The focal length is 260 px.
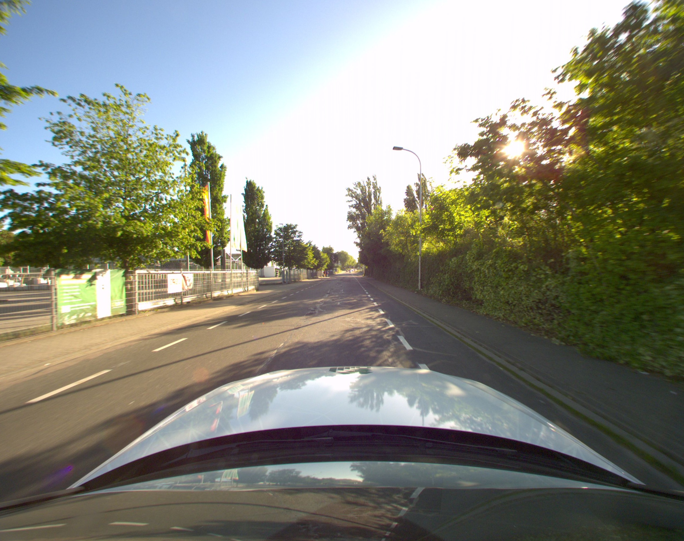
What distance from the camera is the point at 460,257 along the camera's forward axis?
32.1 ft

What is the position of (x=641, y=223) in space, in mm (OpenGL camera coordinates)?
(4313, 661, -3744)

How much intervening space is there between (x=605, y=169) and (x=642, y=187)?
1.87 ft

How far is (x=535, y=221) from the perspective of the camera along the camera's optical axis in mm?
5801

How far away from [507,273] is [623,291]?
293cm

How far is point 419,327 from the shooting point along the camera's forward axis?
6780 mm

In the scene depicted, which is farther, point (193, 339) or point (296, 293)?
point (296, 293)

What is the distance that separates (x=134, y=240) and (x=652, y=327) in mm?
14904

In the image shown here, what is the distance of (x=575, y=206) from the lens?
4622 mm

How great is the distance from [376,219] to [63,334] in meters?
27.6

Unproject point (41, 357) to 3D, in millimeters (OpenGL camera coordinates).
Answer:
(-5793, -1648, -4850)

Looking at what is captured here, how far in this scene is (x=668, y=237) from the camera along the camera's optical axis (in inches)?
140

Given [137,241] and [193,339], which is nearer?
[193,339]

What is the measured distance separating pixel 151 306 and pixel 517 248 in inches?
509

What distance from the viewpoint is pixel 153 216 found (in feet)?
32.7

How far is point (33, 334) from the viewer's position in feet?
22.4

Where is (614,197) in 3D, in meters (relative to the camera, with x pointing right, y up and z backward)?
(4.48, 1.17, -4.28)

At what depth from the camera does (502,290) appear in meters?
7.24

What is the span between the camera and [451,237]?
1212cm

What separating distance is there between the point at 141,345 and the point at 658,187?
367 inches

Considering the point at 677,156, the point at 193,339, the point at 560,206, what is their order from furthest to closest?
the point at 193,339 > the point at 560,206 > the point at 677,156

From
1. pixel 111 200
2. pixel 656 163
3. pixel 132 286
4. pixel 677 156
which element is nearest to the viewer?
pixel 677 156

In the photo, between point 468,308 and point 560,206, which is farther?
point 468,308
